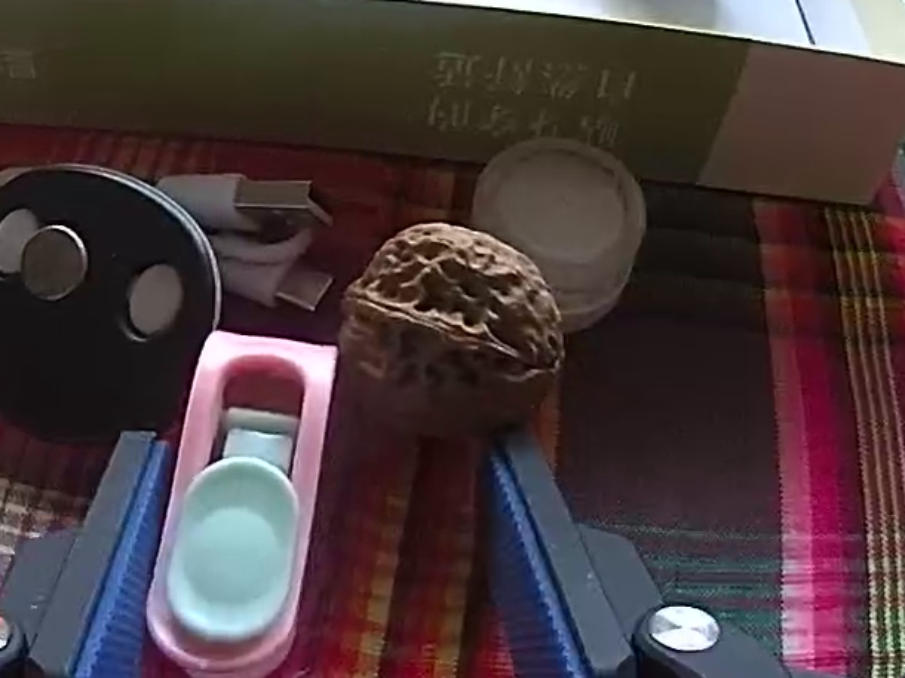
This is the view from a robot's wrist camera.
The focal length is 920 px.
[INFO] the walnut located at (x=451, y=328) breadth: 3cm
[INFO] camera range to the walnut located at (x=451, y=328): 11cm
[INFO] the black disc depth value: 13cm
